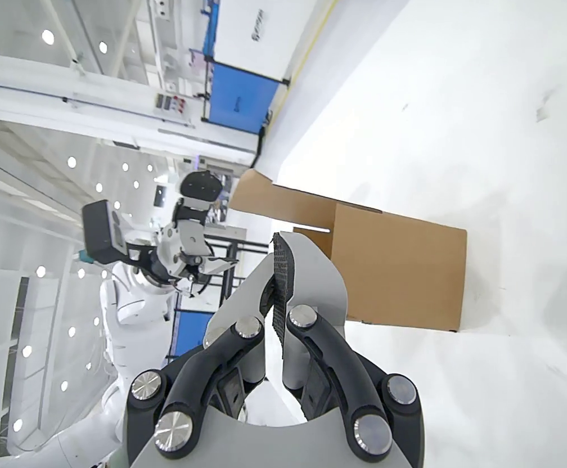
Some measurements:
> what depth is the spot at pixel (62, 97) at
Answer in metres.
3.421
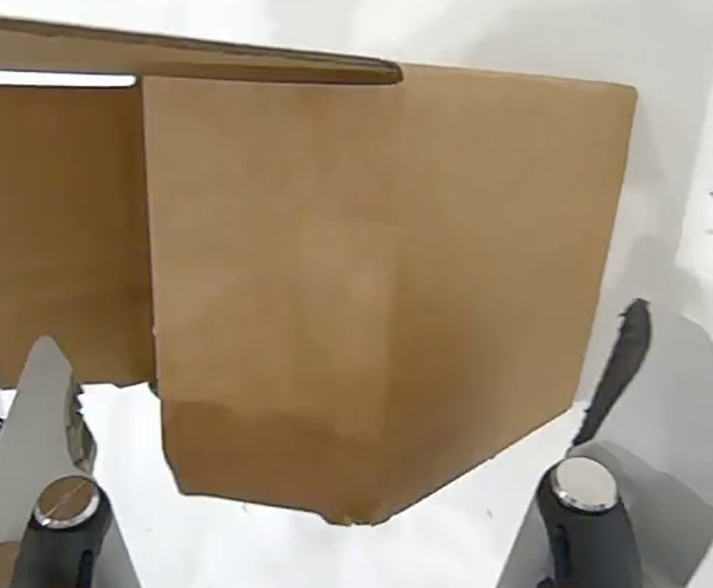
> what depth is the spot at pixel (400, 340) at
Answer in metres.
0.112
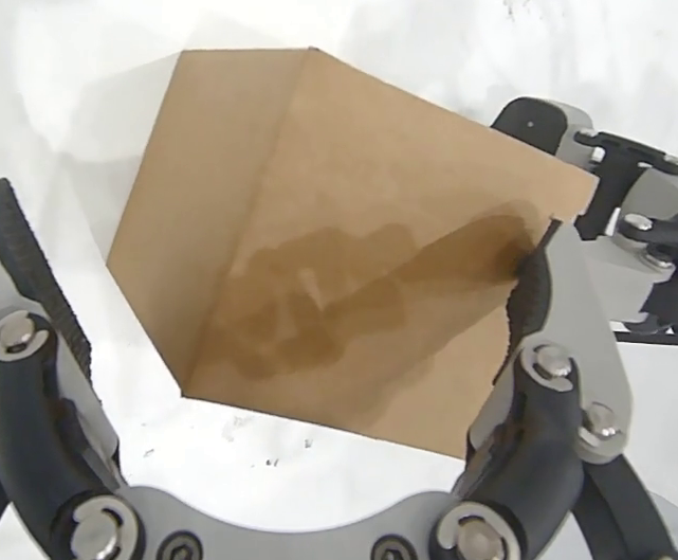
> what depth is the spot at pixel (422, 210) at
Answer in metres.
0.119
